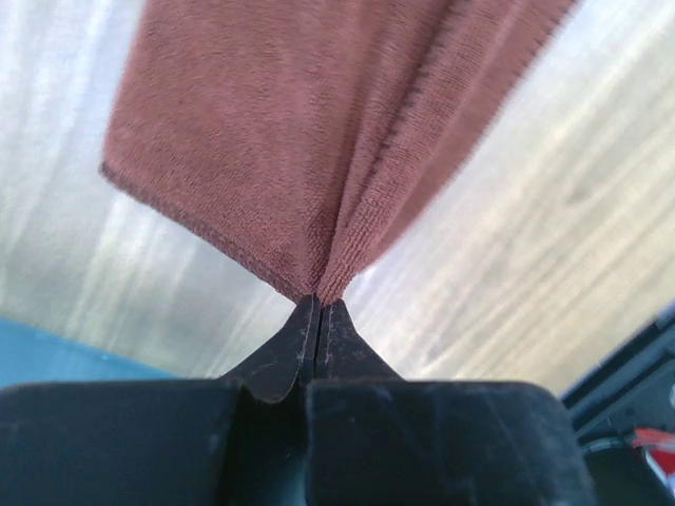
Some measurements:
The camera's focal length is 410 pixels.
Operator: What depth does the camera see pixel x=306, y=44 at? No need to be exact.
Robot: Roughly 15 cm from the viewpoint.
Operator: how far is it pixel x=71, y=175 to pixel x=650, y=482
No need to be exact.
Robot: Best guess: 37 cm.
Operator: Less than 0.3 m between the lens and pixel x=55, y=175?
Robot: Yes
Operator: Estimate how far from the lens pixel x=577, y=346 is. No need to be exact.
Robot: Maybe 26 cm.
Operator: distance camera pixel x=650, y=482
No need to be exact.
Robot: Depth: 26 cm.
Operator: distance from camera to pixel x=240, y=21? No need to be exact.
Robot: Estimated at 15 cm.
